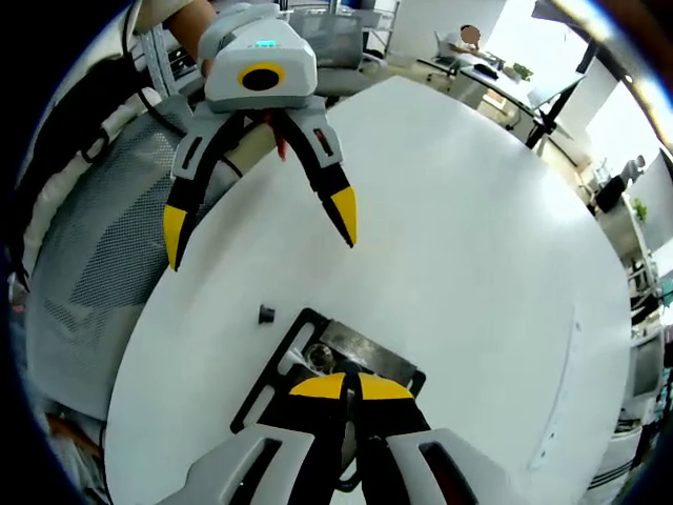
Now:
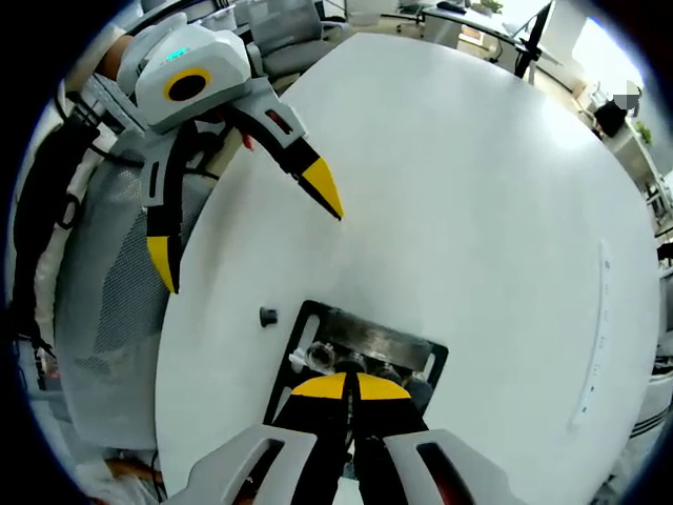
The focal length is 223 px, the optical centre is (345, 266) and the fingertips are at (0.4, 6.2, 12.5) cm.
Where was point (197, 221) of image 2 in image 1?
[211, 209]
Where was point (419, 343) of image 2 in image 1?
[406, 362]
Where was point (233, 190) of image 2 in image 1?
[250, 191]
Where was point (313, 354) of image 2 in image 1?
[311, 355]
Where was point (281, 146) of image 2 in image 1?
[319, 165]
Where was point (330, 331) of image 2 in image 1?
[330, 336]
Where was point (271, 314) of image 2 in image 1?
[270, 313]
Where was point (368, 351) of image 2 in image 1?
[361, 361]
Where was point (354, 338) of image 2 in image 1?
[350, 347]
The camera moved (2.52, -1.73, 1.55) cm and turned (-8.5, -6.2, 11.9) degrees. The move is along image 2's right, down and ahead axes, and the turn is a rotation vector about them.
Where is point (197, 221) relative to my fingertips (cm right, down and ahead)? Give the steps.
Same point in image 1: (211, 209)
Lens distortion: too large to triangulate
Depth ≈ 23.6 cm
Right of the camera ≈ -19.1 cm
Down from the camera ≈ -5.8 cm
Offset = (right, down, depth) - fingertips = (-19.1, -5.8, 23.6) - (0.4, 6.2, 12.5) = (-19.5, -12.0, 11.1) cm
Would closing now pinch that exact spot? no
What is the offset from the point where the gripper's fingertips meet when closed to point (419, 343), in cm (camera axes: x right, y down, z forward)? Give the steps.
Same point in image 1: (406, 362)
Lens distortion: small
Corrected for the turn = (406, 362) rotated by (8.5, 6.2, -11.9) degrees = (444, 311)
Disparity in y = 311 - 343 = -32 px
Pixels from centre = 311 - 266 = 45 px
Depth = (focal length × move down - pixels from centre × move ahead) / disparity = (223 × (-1.73) - 45 × 1.55) / (-32) = (-385.79 - 69.75) / (-32) = -455.54 / (-32) = 14.2 cm
Right of the camera ≈ 5.0 cm
Down from the camera ≈ 5.3 cm
Offset = (right, down, depth) - fingertips = (5.0, 5.3, 14.2) - (0.4, 6.2, 12.5) = (4.6, -0.9, 1.7) cm
Would closing now pinch that exact spot? no
